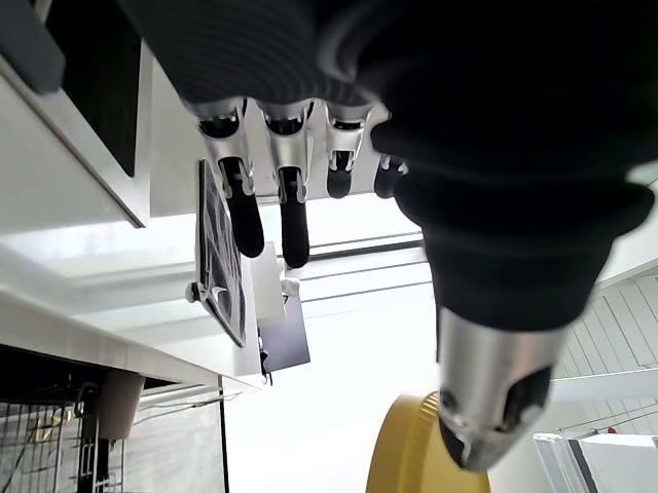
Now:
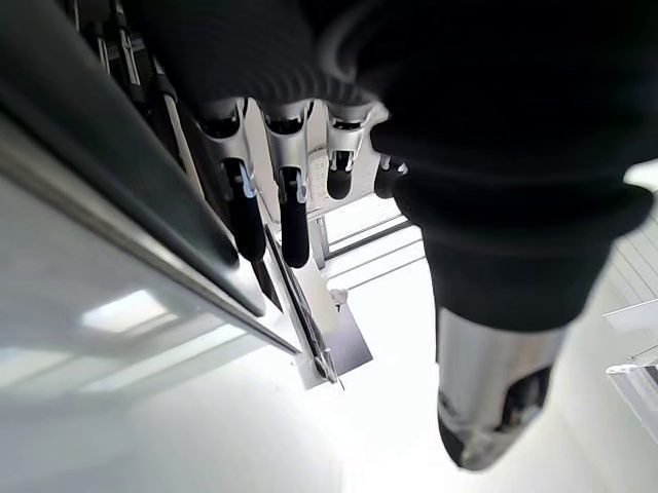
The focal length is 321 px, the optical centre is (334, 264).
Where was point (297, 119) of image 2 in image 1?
on the gripper
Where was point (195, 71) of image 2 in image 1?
on the gripper
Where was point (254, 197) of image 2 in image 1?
on the gripper
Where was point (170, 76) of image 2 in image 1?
on the gripper
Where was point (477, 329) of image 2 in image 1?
on the gripper
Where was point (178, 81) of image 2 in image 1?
on the gripper
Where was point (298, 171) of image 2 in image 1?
on the gripper
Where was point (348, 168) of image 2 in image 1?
on the gripper
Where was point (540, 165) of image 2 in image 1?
on the gripper
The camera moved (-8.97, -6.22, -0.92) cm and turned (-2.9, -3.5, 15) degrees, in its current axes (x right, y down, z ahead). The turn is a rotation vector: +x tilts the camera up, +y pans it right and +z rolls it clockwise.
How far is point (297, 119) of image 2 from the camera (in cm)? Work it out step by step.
Match in image 1: it moves with the camera, so can't triangulate
Depth ≈ 12.7 cm
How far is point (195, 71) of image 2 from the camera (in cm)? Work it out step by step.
Match in image 1: it moves with the camera, so can't triangulate
Depth ≈ 7.0 cm
